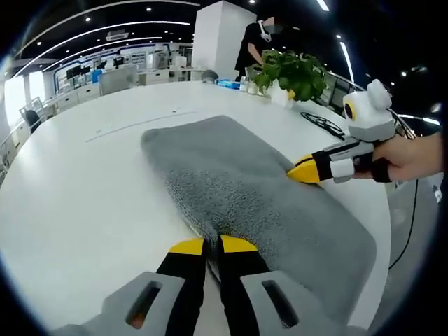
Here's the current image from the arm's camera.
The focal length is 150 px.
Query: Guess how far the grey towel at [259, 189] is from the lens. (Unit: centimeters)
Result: 14.4 centimeters
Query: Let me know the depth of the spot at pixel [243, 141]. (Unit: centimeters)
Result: 21.3 centimeters
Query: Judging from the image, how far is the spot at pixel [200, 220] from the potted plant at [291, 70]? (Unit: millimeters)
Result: 659 millimeters
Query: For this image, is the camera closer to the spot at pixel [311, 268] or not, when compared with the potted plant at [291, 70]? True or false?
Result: true
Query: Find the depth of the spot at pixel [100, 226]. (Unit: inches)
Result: 4.3 inches
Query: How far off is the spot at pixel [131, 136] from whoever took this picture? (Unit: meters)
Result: 0.241 meters
